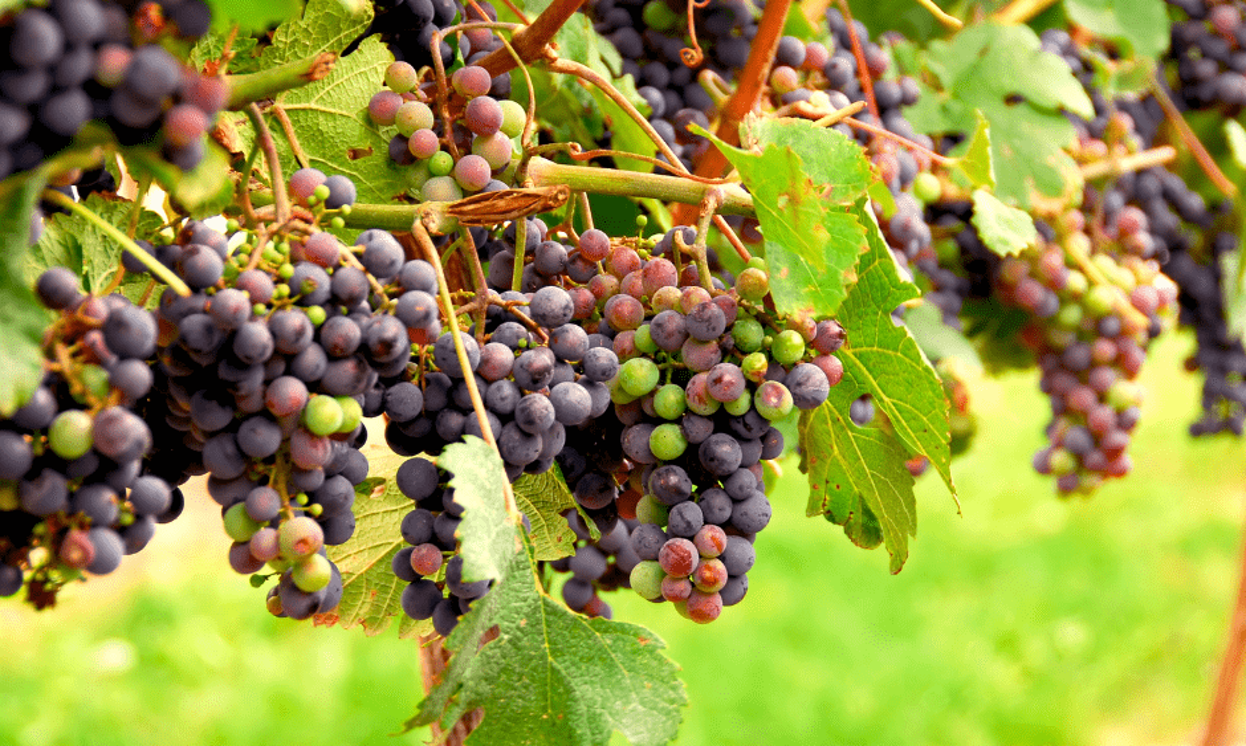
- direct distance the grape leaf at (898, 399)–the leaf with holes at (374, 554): 18cm
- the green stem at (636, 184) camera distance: 41cm
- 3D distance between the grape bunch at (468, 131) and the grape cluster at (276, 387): 12cm
